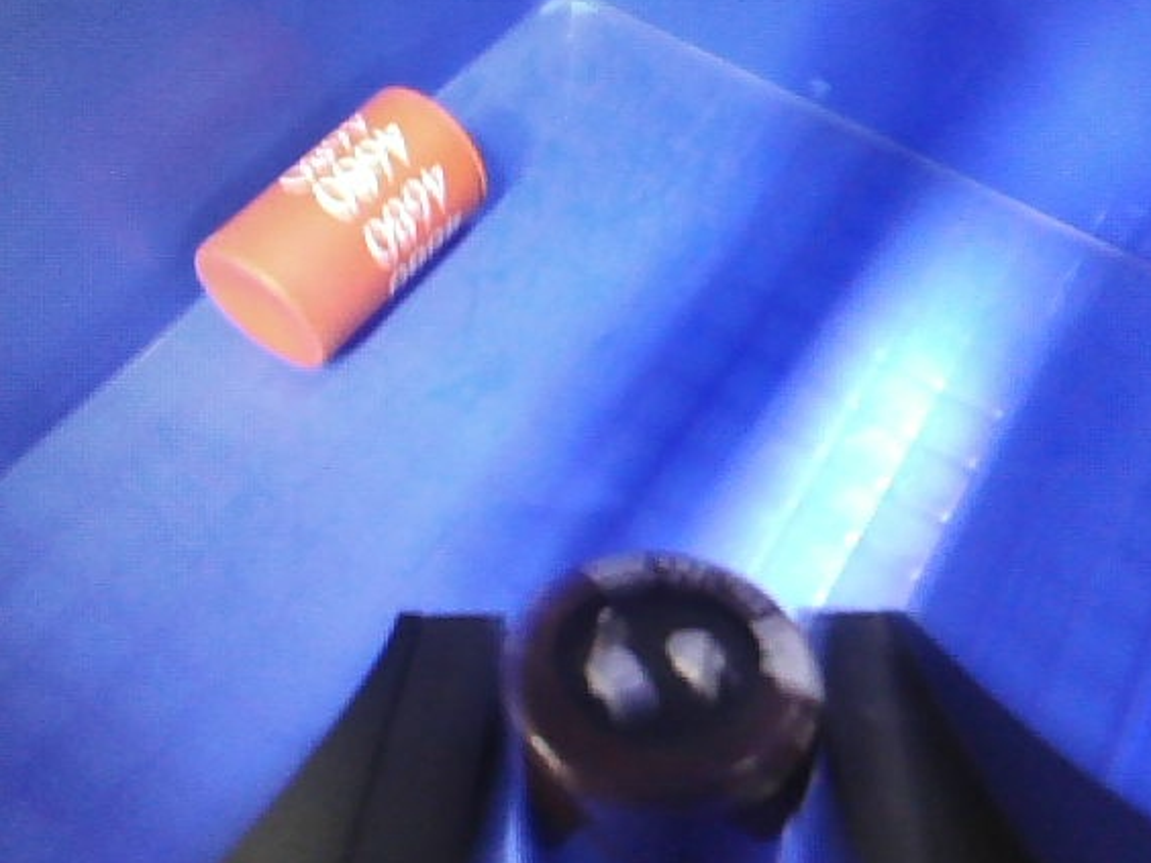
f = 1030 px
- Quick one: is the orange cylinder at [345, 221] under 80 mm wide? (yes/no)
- yes
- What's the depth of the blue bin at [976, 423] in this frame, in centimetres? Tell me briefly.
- The blue bin at [976, 423] sits 34.2 cm from the camera.
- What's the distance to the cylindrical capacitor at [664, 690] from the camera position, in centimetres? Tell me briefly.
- The depth of the cylindrical capacitor at [664, 690] is 9.2 cm.
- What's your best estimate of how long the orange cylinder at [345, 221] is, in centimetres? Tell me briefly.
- The physical length of the orange cylinder at [345, 221] comes to roughly 9.3 cm.
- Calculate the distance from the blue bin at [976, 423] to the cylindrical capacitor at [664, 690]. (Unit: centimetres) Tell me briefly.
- Going straight from the blue bin at [976, 423] to the cylindrical capacitor at [664, 690] covers 27.2 cm.
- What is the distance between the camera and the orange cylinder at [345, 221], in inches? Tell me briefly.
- The orange cylinder at [345, 221] is at a depth of 12.2 in.
